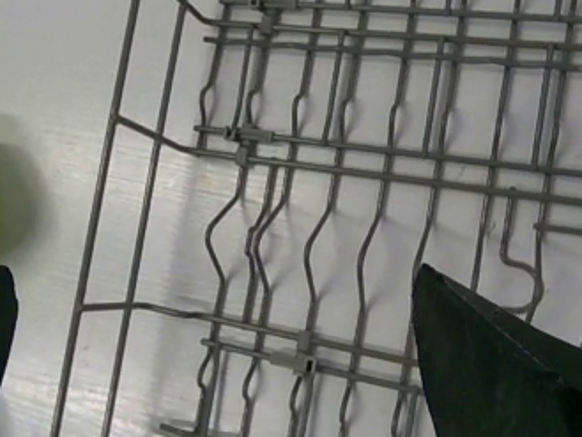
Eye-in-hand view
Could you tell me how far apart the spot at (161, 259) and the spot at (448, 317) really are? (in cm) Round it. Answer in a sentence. In the real scene, the spot at (161, 259) and the spot at (448, 317) are separated by 33 cm, point to point.
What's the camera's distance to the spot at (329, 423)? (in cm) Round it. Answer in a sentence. In this image, the depth of the spot at (329, 423) is roughly 41 cm.
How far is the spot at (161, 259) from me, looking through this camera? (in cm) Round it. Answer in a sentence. Along the camera's viewing axis, the spot at (161, 259) is 44 cm out.
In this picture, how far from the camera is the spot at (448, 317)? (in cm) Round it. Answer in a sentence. Measured from the camera, the spot at (448, 317) is 13 cm away.
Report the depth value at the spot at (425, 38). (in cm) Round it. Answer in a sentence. Measured from the camera, the spot at (425, 38) is 41 cm away.
